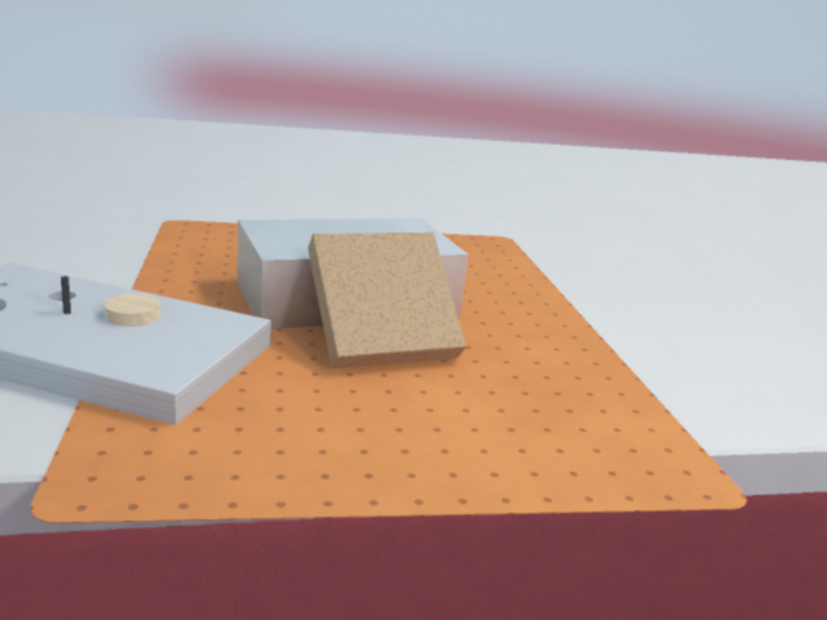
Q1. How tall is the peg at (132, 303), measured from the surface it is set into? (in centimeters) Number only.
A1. 0.8

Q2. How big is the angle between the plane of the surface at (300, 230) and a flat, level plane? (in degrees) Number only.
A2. 0

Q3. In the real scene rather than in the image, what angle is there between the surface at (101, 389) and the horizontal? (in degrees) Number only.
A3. 90

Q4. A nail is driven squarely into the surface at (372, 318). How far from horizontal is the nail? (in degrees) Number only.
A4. 52

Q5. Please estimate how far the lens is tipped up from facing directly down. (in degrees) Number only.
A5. 68

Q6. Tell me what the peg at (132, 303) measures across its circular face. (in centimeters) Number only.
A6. 2.8

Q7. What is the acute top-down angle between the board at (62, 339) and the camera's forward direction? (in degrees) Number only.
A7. 76

